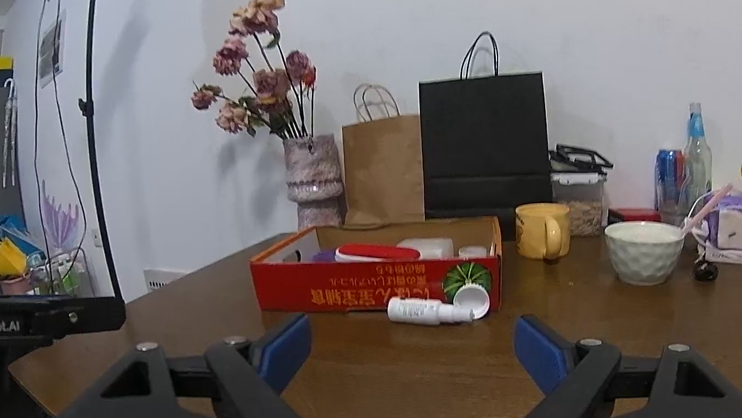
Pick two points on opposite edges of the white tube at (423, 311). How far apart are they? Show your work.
True span ≈ 9.8 cm
Edges: (387, 309), (473, 314)
Span in pixels = √((473 - 387)² + (314 - 309)²) = 86 px
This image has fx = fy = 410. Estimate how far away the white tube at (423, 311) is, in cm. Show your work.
Distance from the camera = focal length · true span / span in pixels = 410 · 9.8 / 86 = 46.7 cm
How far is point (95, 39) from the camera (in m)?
1.209
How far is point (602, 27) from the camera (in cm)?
73.6
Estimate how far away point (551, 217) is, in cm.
63.0
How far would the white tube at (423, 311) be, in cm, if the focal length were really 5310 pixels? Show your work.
Distance from the camera = focal length · true span / span in pixels = 5310 · 9.8 / 86 = 605.1 cm
